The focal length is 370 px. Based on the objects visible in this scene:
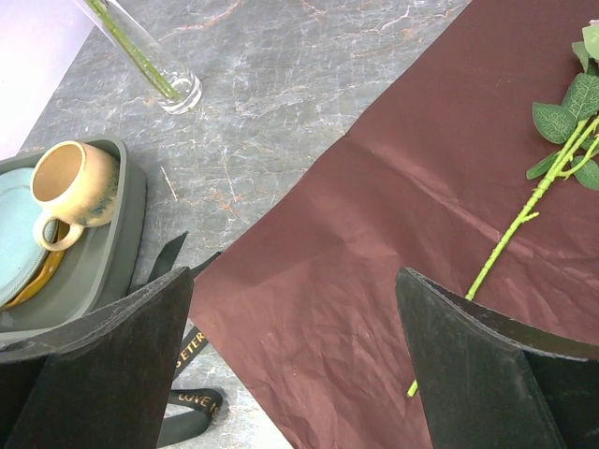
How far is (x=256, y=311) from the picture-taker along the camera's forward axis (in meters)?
0.37

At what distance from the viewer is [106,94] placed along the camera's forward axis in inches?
24.41

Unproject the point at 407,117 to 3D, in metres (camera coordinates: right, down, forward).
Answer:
(0.120, -0.118, 0.399)

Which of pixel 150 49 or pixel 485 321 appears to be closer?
pixel 485 321

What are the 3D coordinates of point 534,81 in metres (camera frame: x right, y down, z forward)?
(0.239, -0.145, 0.364)

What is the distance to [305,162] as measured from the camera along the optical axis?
1.396 ft

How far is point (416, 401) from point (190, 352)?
230mm

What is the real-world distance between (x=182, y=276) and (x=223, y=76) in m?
0.46

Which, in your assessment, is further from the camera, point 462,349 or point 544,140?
point 544,140

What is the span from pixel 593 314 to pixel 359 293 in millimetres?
182

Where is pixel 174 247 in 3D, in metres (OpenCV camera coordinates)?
(-0.150, 0.027, 0.445)

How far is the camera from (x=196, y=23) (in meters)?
0.60

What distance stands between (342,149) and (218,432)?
317mm

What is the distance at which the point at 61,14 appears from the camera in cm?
73.3

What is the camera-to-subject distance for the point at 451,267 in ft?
1.07

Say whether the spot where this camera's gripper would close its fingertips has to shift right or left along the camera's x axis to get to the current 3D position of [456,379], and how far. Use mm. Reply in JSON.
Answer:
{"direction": "right", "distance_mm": 43}

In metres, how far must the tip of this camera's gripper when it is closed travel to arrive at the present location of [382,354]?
0.21

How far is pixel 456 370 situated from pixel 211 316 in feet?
1.01

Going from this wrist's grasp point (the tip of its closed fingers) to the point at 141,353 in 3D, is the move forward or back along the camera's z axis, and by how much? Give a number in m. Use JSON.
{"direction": "back", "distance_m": 0.048}

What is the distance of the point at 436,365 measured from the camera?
10.7 cm

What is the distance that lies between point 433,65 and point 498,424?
42.1 cm

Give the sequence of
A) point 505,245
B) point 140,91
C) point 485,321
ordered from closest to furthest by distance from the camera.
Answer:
point 485,321
point 505,245
point 140,91

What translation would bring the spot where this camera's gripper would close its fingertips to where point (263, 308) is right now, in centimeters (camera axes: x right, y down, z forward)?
(-3.2, 6.2, 21.8)

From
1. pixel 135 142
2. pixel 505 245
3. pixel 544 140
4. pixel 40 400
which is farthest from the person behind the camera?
pixel 135 142

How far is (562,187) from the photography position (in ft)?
1.04

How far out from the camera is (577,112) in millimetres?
322

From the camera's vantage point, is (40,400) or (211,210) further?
(211,210)
